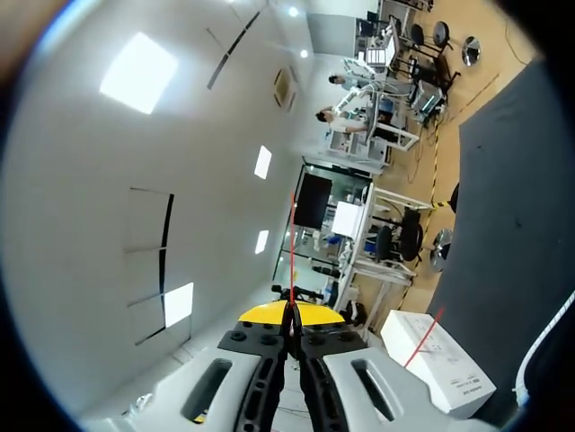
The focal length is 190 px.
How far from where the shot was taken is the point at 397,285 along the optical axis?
198.3 cm

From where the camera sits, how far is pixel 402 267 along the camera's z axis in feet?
6.141

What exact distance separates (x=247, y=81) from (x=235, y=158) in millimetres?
1251

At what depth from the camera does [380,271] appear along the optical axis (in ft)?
5.742

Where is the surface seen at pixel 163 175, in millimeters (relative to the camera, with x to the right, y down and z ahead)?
(-1260, -442, 1515)

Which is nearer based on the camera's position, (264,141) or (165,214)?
(165,214)

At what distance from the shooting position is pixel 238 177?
2.992 meters

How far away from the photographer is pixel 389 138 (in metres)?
2.920

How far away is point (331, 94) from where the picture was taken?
4.322m

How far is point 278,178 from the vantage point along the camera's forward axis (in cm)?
472.9

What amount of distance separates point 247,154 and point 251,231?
5.708ft

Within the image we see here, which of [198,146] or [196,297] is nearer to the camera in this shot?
[198,146]

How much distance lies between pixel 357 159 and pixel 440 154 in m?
3.070

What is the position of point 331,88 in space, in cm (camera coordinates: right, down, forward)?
(108.4, -366.5, 429.5)

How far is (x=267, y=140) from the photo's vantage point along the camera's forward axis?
11.608 feet

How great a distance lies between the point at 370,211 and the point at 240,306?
152.68 inches

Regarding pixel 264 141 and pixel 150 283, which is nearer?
pixel 150 283

